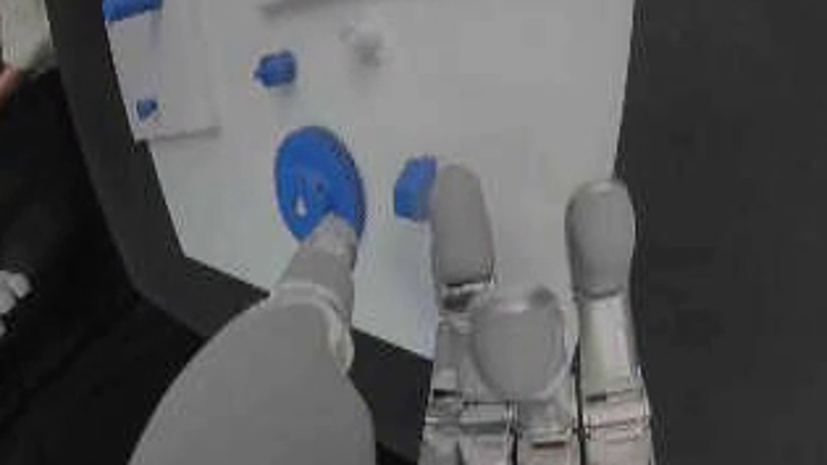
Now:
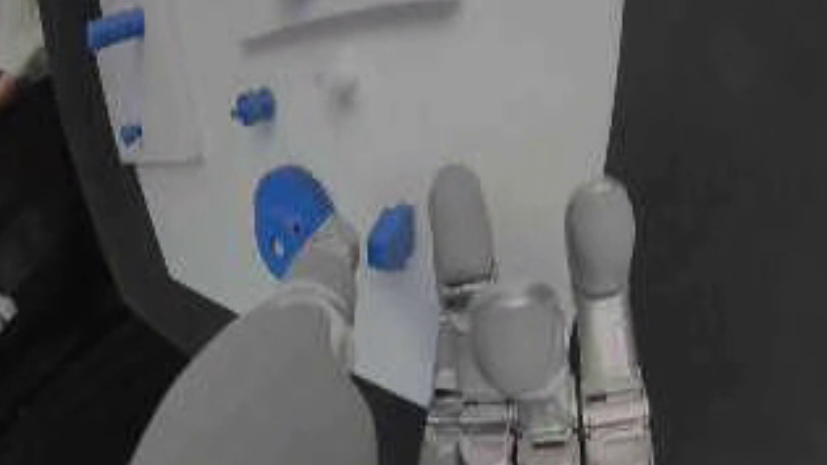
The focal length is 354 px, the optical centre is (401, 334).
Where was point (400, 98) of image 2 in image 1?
[424, 54]
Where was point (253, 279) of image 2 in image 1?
[273, 242]
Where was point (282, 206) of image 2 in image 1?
[304, 166]
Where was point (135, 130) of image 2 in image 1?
[150, 103]
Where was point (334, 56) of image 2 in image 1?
[358, 16]
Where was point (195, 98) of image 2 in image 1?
[213, 67]
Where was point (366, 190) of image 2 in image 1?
[390, 144]
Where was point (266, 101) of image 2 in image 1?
[288, 63]
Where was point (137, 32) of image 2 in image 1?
[154, 5]
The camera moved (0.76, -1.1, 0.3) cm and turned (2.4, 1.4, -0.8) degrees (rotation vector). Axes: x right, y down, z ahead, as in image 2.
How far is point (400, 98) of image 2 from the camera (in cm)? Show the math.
Match in image 1: (424, 54)
Lens distortion: too large to triangulate
Depth ≈ 12.5 cm
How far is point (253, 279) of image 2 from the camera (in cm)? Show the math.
Match in image 1: (273, 242)
Lens distortion: too large to triangulate
Depth ≈ 24.0 cm
